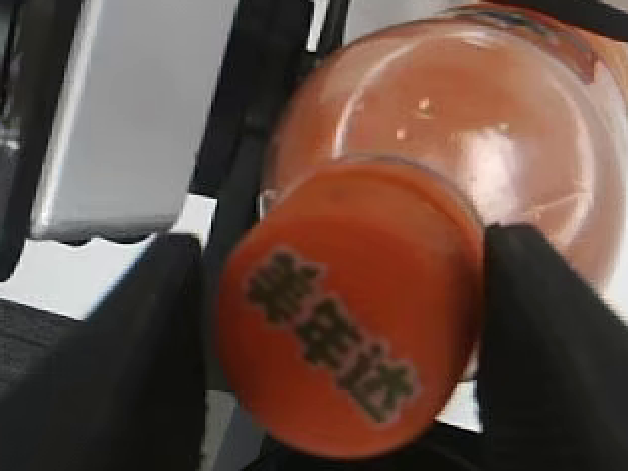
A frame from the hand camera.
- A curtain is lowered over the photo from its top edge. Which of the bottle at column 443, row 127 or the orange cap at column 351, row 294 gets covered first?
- The bottle.
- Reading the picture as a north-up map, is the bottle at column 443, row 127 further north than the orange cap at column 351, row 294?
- Yes.
